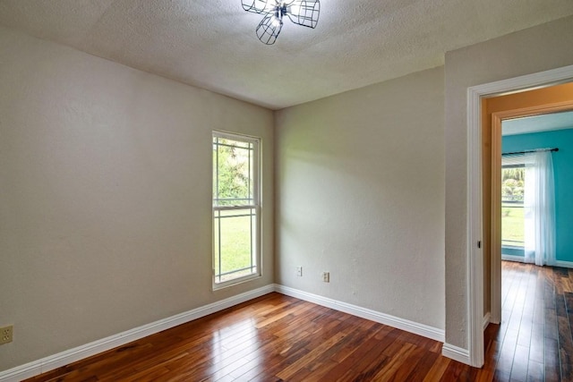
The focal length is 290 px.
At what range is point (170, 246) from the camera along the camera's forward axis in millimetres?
2883

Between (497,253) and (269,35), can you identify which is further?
(497,253)

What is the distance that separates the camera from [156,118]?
2777 millimetres

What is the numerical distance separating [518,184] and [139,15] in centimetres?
701

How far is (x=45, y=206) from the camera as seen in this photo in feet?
7.05

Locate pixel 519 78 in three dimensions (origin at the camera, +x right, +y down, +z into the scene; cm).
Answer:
(162, -79, 202)

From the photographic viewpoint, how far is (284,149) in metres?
3.88

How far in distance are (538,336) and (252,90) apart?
3661mm

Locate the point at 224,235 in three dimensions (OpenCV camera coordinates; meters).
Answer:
(-0.74, 0.53, 3.44)

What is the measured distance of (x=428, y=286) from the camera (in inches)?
105

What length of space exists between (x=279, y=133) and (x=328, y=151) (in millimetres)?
824

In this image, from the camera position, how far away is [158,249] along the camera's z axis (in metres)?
2.79

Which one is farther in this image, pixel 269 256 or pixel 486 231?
pixel 269 256

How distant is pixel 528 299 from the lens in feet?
11.9

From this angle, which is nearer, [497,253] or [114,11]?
[114,11]

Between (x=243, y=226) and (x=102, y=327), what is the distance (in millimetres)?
1749

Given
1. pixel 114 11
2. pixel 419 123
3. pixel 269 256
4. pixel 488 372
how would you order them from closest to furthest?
pixel 114 11 → pixel 488 372 → pixel 419 123 → pixel 269 256

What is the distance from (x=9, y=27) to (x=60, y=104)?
535 millimetres

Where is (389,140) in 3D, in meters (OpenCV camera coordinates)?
(1.04, -0.51, 2.93)

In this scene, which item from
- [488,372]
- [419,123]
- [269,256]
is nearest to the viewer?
[488,372]

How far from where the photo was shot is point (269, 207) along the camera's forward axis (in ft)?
12.9

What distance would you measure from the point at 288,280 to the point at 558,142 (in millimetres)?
5604

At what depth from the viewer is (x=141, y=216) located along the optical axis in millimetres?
2660
